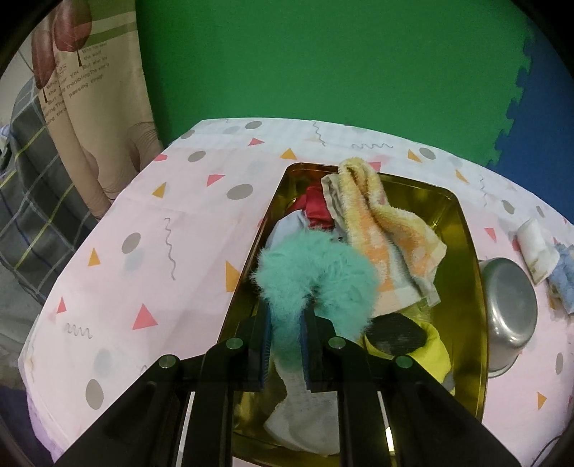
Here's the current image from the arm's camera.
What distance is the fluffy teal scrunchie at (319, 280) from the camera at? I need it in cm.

12.2

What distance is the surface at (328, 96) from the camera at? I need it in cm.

32.1

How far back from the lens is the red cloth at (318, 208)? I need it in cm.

17.9

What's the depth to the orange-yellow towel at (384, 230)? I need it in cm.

15.0

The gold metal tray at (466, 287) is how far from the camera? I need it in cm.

13.2

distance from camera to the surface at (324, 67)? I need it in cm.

28.2

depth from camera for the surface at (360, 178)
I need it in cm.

15.0

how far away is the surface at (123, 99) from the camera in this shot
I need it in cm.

28.6

